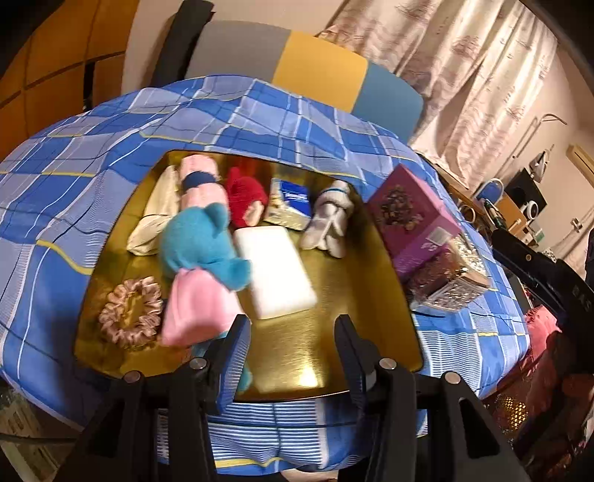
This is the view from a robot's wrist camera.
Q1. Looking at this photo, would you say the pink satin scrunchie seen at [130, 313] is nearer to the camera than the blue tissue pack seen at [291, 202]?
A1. Yes

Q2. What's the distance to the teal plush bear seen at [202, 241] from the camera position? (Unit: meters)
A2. 0.16 m

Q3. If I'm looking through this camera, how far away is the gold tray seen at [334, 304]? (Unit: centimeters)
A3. 24 cm

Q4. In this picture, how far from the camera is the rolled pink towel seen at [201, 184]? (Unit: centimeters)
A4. 23 cm

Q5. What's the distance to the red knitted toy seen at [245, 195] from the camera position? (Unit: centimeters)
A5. 25 cm

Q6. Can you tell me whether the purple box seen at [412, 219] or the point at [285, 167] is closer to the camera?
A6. The purple box seen at [412, 219]

